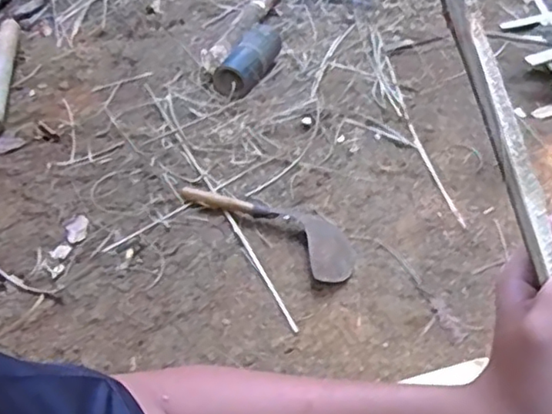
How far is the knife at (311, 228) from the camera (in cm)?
118.4
